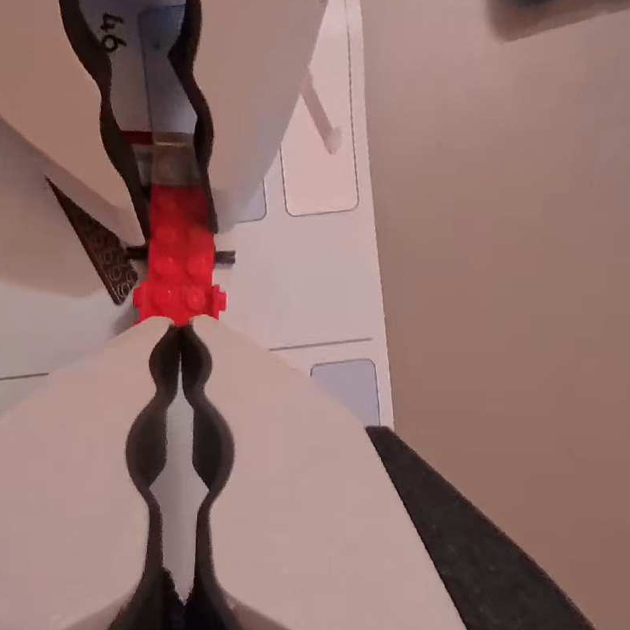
1. Need depth of pixel <208, 579> from the camera.
The depth is 70 millimeters.
2. Find the distance between pixel <99, 419> and the camera.
Estimated at 92 millimeters.
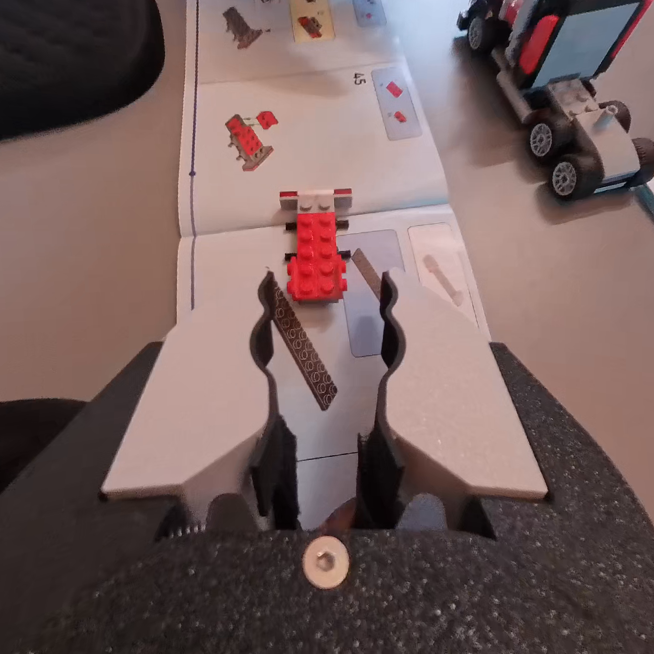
3. Need depth of pixel <242, 434> from the camera.
The depth is 73 millimeters.
4. Find the distance between pixel <433, 485> and the camera.
Estimated at 69 millimeters.
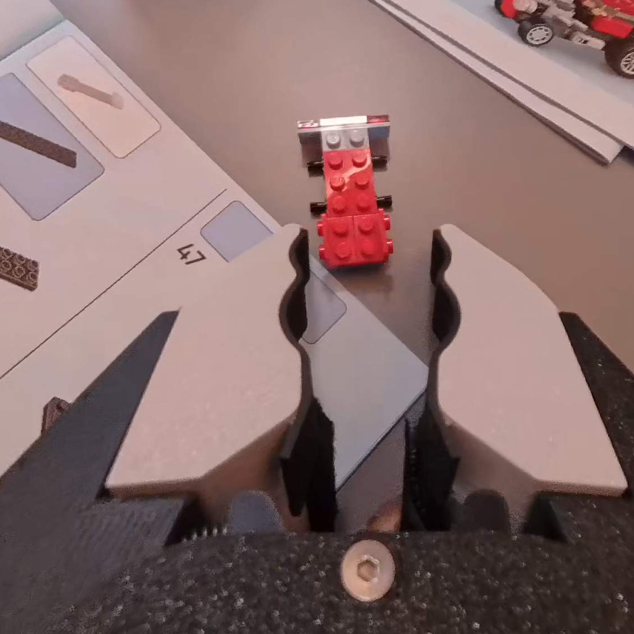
5. Need depth of pixel <629, 66> from the camera.
The depth is 147 millimeters.
6. Find the distance between pixel <170, 245> and the camera.
Estimated at 157 millimeters.
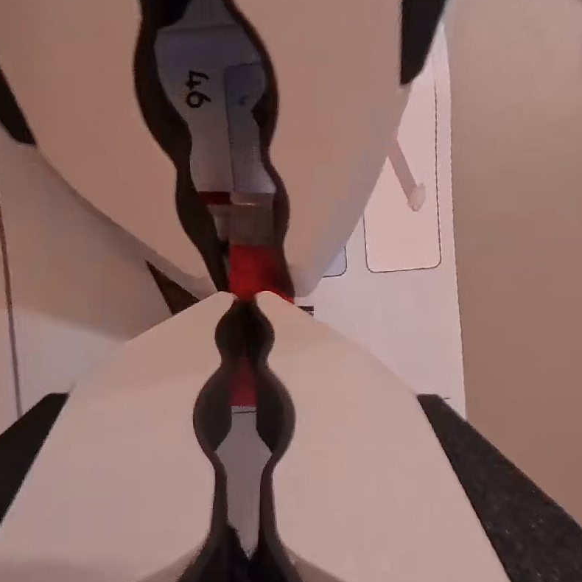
7. Need depth of pixel <550, 169> from the camera.
The depth is 162 millimeters.
8. Find the distance between pixel <454, 360> and the camera.
Estimated at 159 millimeters.
